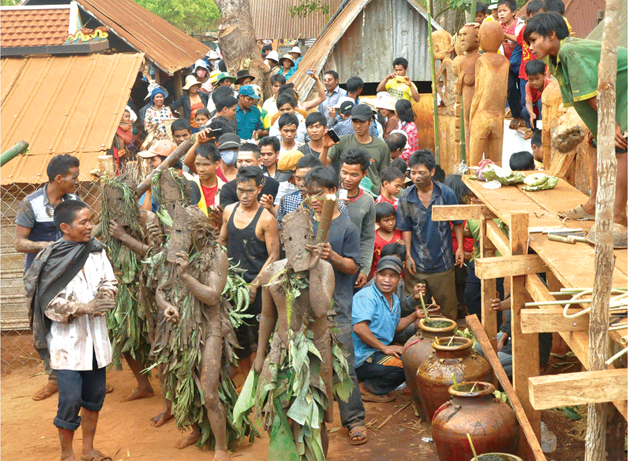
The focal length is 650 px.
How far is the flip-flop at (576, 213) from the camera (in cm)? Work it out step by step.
Opposite edges: (558, 215), (594, 215)
Real size ≈ 24.4 cm
Size in the image = 594 − 558 = 36 px
Distance from the camera = focal length × real size / size in the image = 650 × 24.4 / 36 = 440.6 cm
